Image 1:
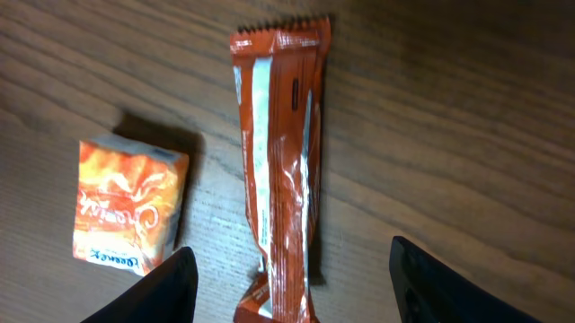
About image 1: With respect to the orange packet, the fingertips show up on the right side of the frame.
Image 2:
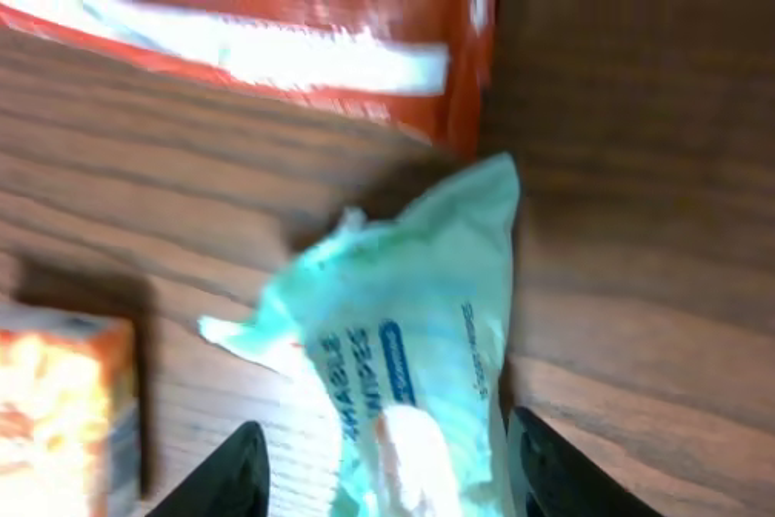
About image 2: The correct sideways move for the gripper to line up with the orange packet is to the left.
